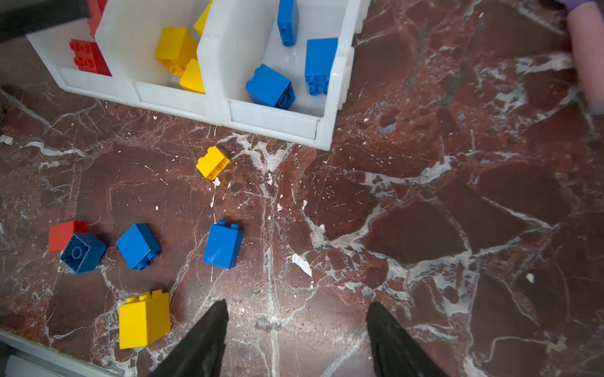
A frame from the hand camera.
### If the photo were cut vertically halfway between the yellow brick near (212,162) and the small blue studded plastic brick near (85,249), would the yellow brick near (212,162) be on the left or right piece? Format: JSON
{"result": "right"}

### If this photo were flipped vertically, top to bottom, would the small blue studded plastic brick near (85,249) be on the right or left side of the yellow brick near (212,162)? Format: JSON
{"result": "left"}

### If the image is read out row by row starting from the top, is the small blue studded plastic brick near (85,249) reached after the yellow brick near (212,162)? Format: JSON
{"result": "yes"}

